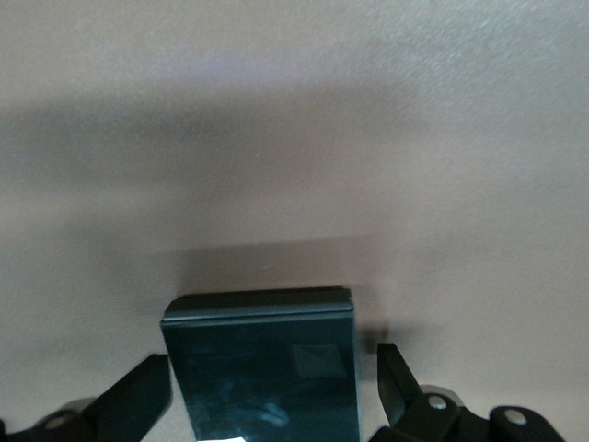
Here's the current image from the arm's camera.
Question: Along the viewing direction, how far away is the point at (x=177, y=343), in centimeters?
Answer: 13.1 centimeters

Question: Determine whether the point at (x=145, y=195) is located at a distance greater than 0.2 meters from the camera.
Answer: No

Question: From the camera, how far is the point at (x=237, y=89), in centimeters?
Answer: 11.6 centimeters

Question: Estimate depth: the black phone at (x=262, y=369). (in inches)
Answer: 5.2 inches

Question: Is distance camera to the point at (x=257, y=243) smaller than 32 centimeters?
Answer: Yes

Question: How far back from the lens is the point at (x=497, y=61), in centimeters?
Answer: 10.9 centimeters

